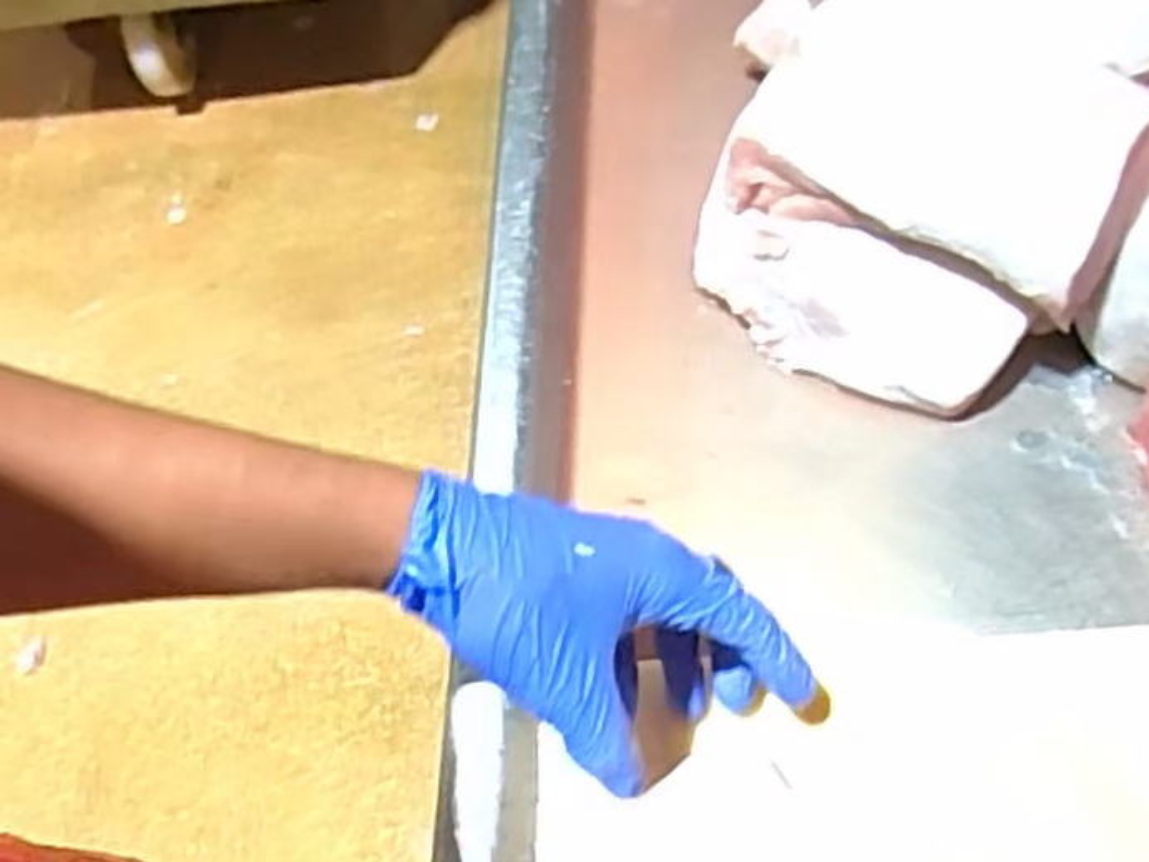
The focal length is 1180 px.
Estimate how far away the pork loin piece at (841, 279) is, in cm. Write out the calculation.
Edge pixels: (701, 210), (1001, 374)
Actual span ≈ 16.7 cm
Span in pixels = √((1001 - 701)² + (374 - 210)²) = 342 px
Distance from the camera = focal length × actual span / span in pixels = 1180 × 16.7 / 342 = 57.6 cm
